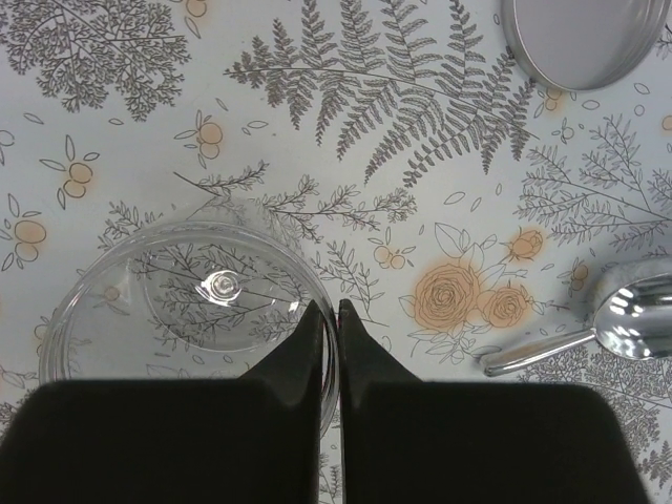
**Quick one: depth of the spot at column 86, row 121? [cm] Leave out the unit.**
18.0

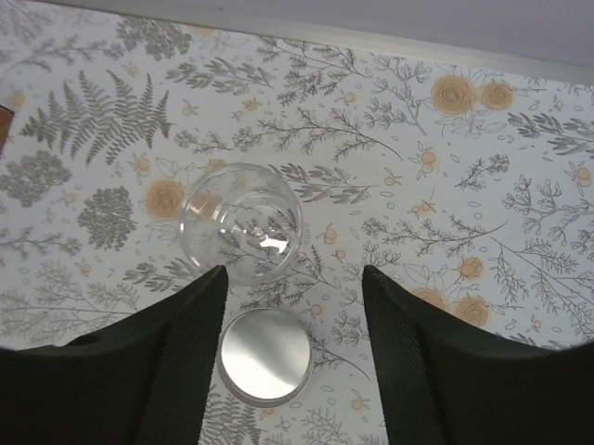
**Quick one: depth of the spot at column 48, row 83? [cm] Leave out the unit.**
37.1

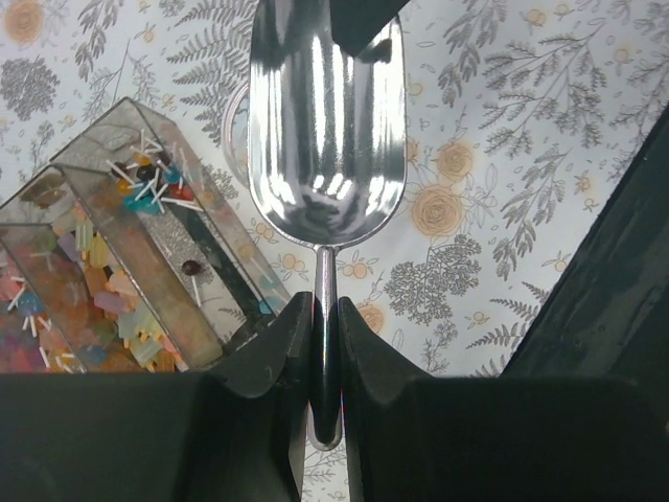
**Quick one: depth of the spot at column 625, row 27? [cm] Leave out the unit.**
29.6

